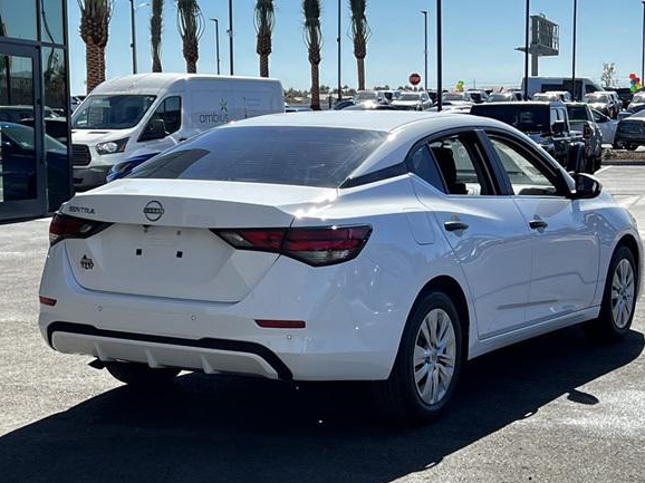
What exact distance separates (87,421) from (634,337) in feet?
13.1

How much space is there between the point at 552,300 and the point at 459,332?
1207 mm

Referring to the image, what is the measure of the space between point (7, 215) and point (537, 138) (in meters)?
9.47

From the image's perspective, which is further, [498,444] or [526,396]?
[526,396]

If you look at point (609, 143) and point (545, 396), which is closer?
point (545, 396)

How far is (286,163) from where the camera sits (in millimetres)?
6106

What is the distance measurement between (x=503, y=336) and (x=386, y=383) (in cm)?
119

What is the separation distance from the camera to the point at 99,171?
2153 centimetres

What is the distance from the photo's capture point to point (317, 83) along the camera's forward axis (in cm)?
6668

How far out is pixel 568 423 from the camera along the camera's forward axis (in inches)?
237

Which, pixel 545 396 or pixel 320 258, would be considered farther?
pixel 545 396

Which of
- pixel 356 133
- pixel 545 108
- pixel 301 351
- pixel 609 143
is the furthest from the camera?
pixel 609 143

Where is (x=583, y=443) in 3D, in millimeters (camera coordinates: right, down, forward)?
(1198, 929, 5627)

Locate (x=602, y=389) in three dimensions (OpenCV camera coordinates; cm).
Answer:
(155, 82, 678)

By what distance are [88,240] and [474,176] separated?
2224 mm

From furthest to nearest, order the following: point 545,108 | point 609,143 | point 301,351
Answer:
point 609,143 → point 545,108 → point 301,351

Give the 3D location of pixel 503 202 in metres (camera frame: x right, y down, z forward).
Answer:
(1.01, -0.22, 6.83)

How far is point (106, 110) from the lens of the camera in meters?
22.6

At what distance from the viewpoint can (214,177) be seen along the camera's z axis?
6011 mm

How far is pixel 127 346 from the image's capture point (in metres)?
5.62

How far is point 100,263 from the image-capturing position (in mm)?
5764

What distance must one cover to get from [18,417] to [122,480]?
126 cm

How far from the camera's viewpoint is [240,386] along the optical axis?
688 centimetres
